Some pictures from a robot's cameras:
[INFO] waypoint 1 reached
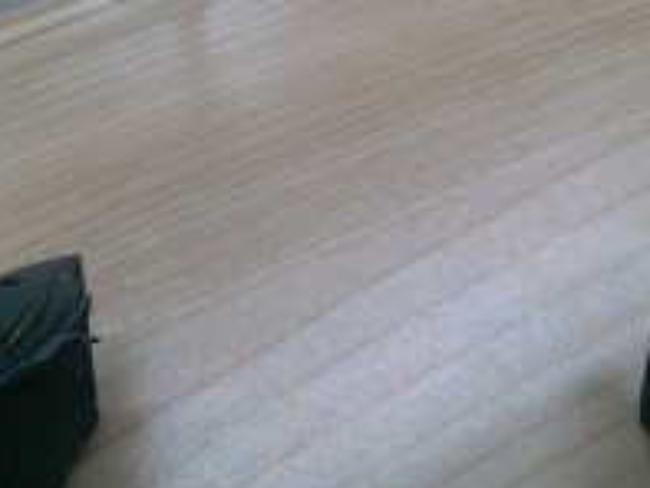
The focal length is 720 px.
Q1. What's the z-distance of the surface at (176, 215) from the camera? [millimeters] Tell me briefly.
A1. The surface at (176, 215) sits about 116 millimeters away.

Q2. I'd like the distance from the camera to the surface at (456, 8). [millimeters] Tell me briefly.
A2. Depth: 141 millimeters.

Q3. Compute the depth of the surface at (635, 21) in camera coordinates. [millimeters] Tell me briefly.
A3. It's roughly 141 millimeters from the lens.

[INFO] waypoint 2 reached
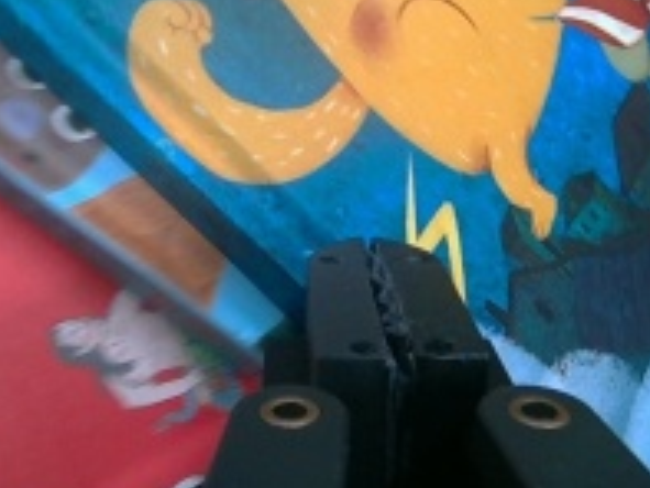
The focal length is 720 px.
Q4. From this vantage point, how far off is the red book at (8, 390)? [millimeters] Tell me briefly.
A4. It's about 99 millimeters away.

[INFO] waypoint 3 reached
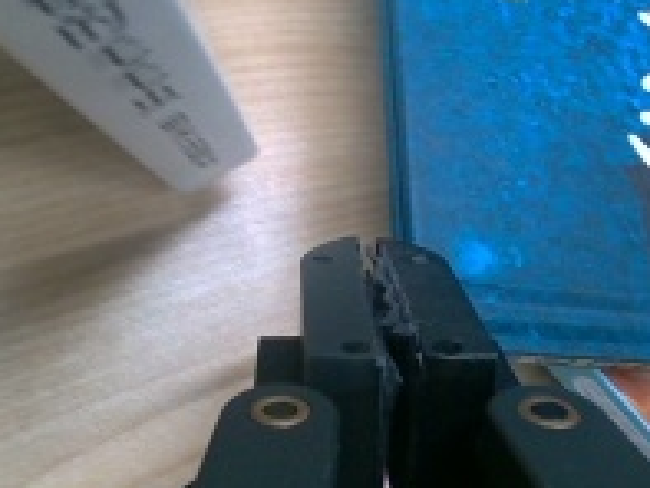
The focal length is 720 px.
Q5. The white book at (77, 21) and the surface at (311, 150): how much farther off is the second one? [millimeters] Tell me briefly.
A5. The gap is 76 millimeters.

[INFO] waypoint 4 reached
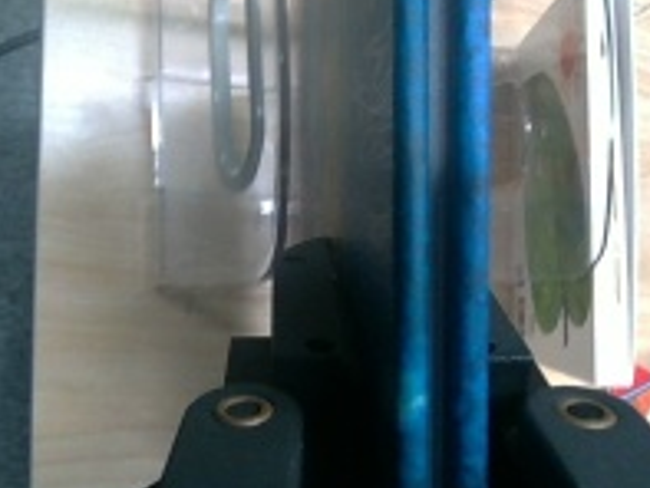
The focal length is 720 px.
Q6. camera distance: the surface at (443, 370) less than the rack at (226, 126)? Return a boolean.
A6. true

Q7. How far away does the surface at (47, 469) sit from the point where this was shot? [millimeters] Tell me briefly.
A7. It's 314 millimeters away.

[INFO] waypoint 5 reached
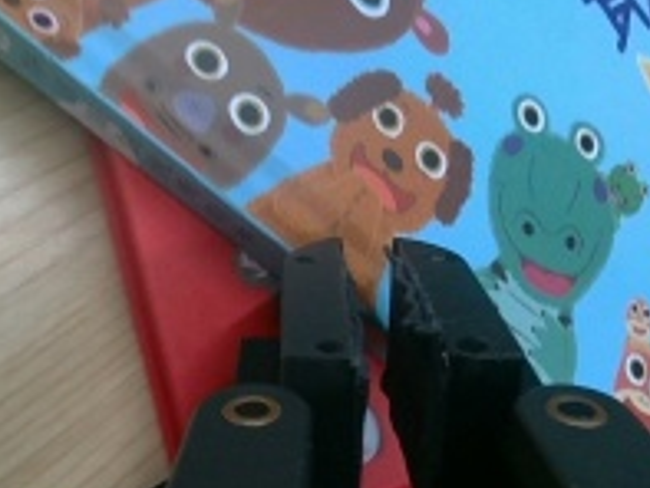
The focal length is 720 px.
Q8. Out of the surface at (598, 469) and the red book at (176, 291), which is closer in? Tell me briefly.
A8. Going with the surface at (598, 469).

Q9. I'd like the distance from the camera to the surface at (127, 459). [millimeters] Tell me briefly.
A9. Looks like 107 millimeters.

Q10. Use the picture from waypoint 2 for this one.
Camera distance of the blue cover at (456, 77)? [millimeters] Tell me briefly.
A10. Around 141 millimeters.

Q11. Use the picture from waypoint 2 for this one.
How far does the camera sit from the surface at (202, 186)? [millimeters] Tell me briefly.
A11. Looks like 110 millimeters.

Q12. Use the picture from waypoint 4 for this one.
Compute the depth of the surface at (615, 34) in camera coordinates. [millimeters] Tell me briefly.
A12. Approximately 306 millimeters.

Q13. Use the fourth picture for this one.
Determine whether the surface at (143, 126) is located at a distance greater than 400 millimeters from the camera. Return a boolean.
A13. false

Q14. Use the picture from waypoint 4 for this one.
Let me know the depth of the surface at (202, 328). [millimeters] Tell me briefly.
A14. I'd estimate 350 millimeters.

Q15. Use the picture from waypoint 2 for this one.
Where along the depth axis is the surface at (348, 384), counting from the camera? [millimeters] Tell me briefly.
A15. Around 78 millimeters.

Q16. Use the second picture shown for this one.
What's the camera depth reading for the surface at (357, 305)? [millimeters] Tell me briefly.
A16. About 89 millimeters from the camera.

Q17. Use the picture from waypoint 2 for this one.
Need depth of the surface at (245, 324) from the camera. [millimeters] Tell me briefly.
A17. 111 millimeters from the camera.

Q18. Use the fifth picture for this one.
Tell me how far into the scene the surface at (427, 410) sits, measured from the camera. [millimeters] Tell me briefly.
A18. Roughly 81 millimeters from the viewpoint.

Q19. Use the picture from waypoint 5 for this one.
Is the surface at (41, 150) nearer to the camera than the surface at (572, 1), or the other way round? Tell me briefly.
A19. The surface at (41, 150).

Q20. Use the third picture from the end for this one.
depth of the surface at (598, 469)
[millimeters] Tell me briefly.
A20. The surface at (598, 469) sits about 64 millimeters away.

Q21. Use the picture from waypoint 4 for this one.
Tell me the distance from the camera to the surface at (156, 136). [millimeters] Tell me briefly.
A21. Its depth is about 343 millimeters.

